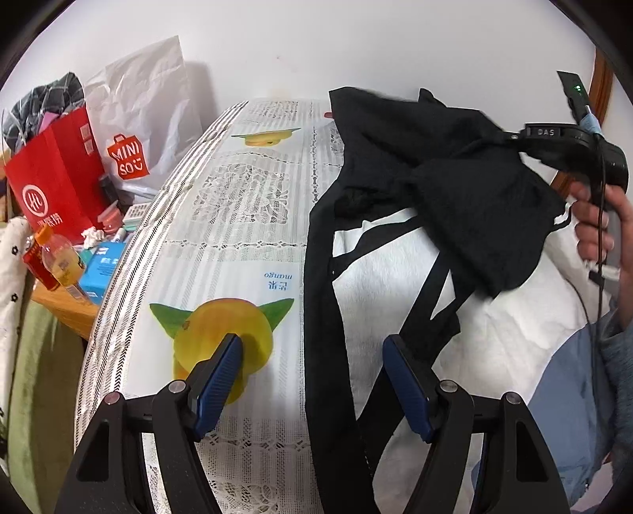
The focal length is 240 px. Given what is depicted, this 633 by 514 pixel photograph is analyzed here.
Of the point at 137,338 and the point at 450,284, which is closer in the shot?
the point at 137,338

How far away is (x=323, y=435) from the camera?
0.287ft

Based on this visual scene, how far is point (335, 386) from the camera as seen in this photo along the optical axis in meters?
0.098

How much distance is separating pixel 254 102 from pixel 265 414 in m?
0.453

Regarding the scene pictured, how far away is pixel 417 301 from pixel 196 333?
0.121 meters

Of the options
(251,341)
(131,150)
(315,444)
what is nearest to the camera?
(315,444)

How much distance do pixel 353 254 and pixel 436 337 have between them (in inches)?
2.60

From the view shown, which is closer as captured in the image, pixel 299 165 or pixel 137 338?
pixel 137 338

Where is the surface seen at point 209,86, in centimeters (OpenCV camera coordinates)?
(-20.0, -36.5, 33.7)

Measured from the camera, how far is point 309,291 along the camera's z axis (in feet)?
0.400

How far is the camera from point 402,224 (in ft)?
0.533

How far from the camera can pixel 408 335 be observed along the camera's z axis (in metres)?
0.113

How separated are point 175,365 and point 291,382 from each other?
6.0 cm

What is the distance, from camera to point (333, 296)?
0.121m

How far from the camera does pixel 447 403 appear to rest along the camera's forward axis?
61 millimetres

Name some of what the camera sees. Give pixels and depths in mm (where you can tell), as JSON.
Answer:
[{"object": "red paper bag", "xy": [52, 174]}, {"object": "table", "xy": [245, 222], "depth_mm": 167}, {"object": "blue box", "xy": [103, 265], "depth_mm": 251}, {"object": "jacket", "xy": [325, 316], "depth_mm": 115}, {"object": "white Miniso bag", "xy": [139, 131], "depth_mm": 275}, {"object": "bottle", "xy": [55, 261]}]

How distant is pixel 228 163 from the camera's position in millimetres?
211

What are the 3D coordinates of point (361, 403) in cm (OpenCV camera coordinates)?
(2.1, 5.7, 9.5)
